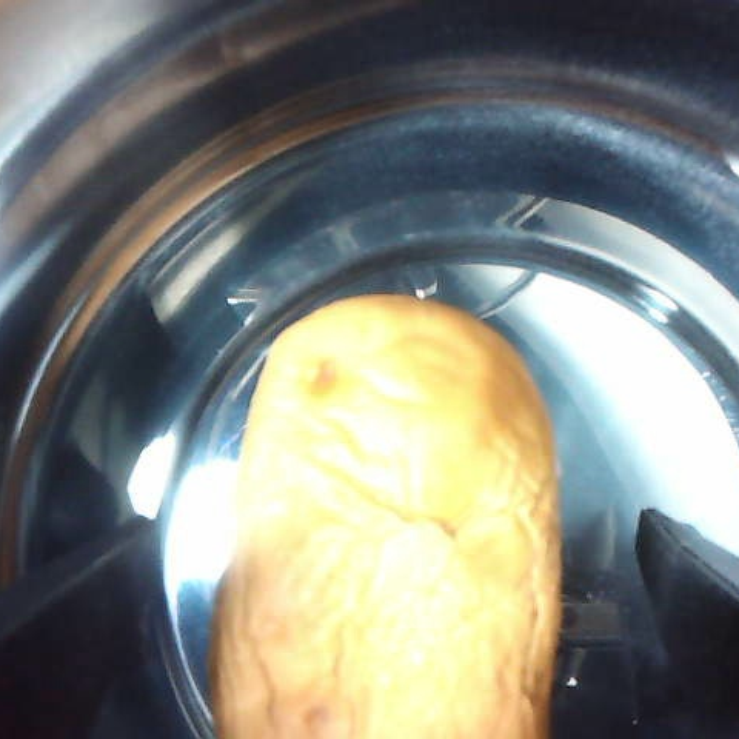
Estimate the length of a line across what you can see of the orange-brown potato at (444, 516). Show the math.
Physical size ≈ 4.5 cm
Edges: (233, 516), (559, 516)
Size in pixels = 559 - 233 = 326 px
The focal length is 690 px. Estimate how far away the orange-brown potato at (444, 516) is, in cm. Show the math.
Depth = focal length × physical size / size in pixels = 690 × 4.5 / 326 = 9.5 cm
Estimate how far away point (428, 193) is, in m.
0.14
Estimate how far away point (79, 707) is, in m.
0.10
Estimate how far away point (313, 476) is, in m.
0.09
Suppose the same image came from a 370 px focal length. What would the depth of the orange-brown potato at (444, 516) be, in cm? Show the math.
Depth = focal length × physical size / size in pixels = 370 × 4.5 / 326 = 5.1 cm
